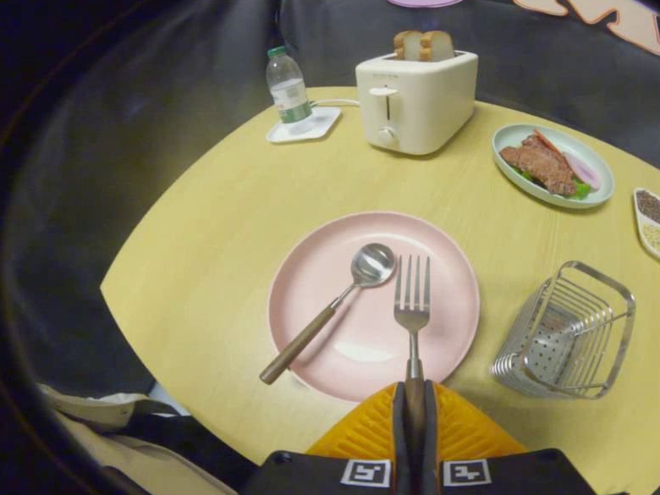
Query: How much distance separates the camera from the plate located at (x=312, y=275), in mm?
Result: 308 mm
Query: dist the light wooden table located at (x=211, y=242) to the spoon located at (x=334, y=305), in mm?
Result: 260 mm
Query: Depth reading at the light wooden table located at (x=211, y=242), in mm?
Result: 411 mm
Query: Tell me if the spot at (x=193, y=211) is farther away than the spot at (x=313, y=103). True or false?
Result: False
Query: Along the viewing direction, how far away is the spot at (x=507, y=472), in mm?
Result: 37 mm
